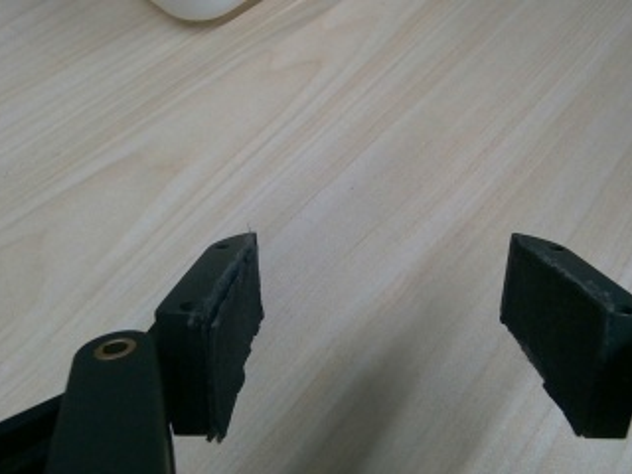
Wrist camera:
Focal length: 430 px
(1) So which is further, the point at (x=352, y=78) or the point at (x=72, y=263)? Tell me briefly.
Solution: It's the point at (x=352, y=78).
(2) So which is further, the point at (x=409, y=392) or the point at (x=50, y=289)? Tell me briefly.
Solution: It's the point at (x=50, y=289).
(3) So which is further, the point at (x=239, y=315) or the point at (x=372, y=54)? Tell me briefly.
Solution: It's the point at (x=372, y=54).
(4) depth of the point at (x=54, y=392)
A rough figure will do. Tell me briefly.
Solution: Somewhere near 137 mm.
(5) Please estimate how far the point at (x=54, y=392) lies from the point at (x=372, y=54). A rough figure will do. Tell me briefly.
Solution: Estimated: 181 mm.
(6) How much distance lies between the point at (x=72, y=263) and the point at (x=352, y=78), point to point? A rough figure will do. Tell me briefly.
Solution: 135 mm or so.
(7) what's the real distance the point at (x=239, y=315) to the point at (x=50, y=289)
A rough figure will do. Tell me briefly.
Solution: My estimate is 101 mm.
